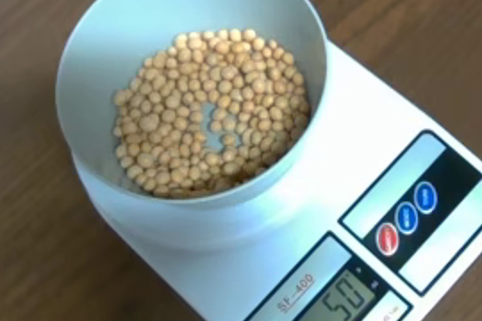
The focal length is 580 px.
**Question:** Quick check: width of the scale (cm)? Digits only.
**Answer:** 15.2

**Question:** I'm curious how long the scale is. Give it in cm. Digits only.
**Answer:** 21.5

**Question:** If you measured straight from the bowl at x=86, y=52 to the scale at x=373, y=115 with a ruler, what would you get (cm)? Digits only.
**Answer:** 14.3

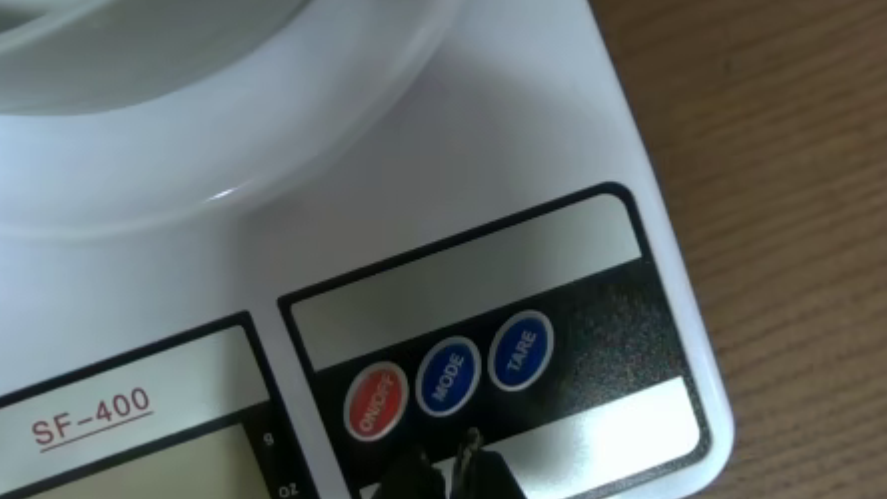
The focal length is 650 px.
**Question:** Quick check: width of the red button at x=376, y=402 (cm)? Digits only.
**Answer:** 1.1

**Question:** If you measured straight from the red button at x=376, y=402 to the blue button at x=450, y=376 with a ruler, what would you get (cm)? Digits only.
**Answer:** 1.5

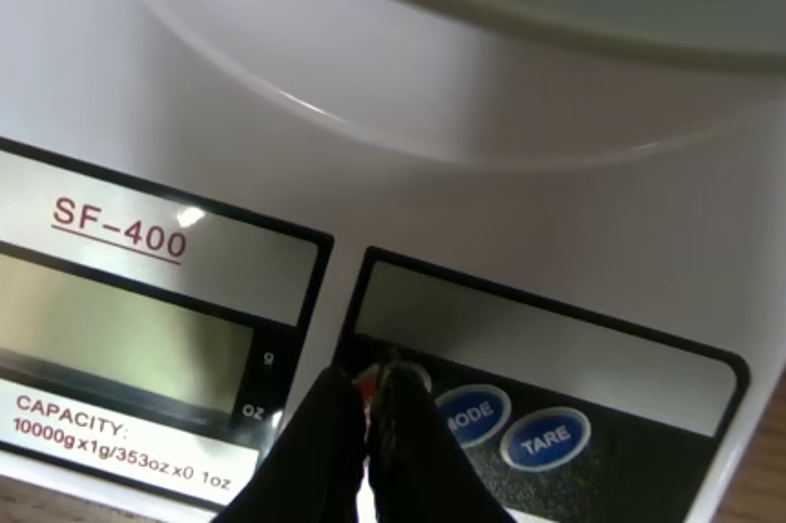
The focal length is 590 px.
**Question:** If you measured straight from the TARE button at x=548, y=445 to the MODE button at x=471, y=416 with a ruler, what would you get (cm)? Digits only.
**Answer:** 1.4

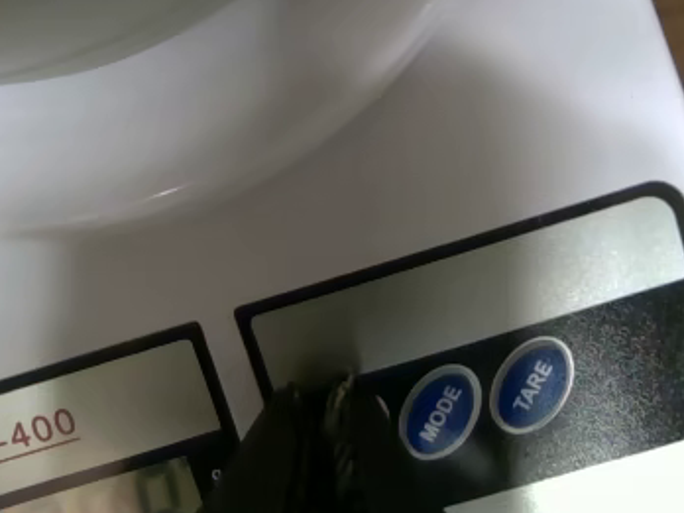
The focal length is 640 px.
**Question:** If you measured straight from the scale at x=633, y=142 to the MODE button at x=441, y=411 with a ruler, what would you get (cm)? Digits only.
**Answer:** 4.9

